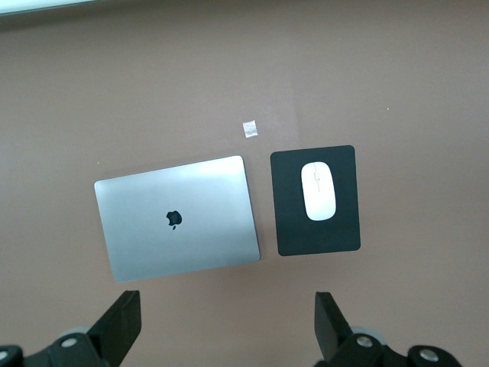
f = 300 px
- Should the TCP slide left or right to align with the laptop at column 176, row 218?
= left
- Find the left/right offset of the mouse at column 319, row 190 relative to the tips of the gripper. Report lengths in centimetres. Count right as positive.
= +15.1
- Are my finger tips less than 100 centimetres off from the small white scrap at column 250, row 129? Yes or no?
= Yes
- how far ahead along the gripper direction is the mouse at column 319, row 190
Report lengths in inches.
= 16.4
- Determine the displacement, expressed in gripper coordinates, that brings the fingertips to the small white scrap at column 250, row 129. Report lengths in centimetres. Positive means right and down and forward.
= +1.6, -13.7, +42.6
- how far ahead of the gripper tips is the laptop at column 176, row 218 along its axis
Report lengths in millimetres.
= 419
